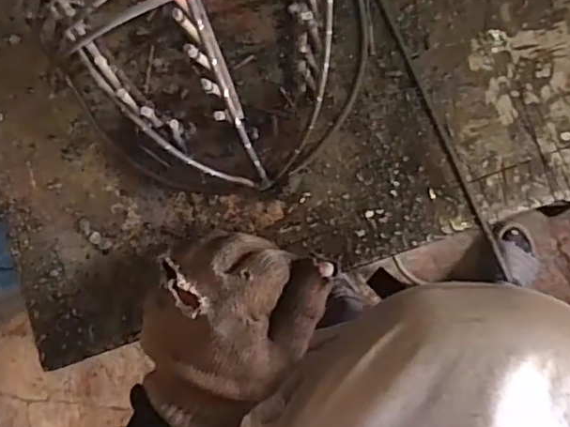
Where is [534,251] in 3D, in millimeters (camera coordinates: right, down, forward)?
(534, 73, 1259)

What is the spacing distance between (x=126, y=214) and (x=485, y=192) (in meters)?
0.26

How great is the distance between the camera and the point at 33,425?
4.448 feet

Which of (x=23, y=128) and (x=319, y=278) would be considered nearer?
(x=319, y=278)

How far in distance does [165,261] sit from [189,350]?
58 mm

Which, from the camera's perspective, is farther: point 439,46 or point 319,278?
point 439,46

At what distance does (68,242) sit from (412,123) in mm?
273

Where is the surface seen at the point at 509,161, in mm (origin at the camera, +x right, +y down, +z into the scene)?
(157, -39, 402)

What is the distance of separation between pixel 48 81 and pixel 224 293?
0.23 meters

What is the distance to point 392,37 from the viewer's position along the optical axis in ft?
1.33

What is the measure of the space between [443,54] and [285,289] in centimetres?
21.2

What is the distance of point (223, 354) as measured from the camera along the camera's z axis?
1.044 feet

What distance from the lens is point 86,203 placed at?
410 mm

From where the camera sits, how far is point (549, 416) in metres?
0.27

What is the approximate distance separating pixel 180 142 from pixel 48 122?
114 mm

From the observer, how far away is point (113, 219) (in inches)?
16.16

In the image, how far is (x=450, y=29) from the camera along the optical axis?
40.4 centimetres

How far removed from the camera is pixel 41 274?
16.19 inches

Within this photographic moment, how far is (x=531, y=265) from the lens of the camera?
47.99 inches

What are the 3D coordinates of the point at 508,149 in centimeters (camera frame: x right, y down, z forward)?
(15.7, -4.8, 40.2)
